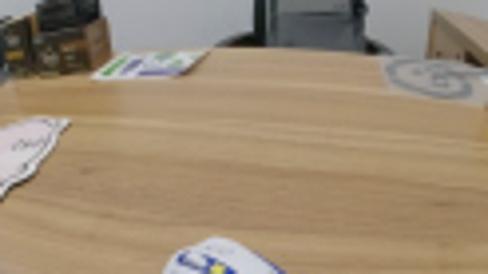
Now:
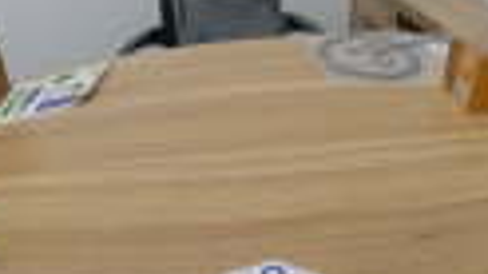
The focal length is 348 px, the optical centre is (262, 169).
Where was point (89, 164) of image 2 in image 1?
[183, 117]
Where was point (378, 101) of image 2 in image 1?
[427, 110]
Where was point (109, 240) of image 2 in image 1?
[193, 166]
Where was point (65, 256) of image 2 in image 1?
[153, 172]
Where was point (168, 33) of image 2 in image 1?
[259, 37]
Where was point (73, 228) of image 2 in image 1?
[164, 155]
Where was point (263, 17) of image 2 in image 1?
[347, 38]
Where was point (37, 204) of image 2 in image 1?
[134, 137]
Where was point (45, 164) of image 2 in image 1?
[144, 112]
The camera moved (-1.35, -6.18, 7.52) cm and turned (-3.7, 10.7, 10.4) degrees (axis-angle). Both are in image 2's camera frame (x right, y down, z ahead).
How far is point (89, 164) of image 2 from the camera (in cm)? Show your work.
In image 1: (183, 117)
Lens distortion: too large to triangulate
Depth by eye: about 32.3 cm
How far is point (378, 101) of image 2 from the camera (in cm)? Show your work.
In image 1: (427, 110)
Lens distortion: too large to triangulate
Depth by eye: about 38.0 cm
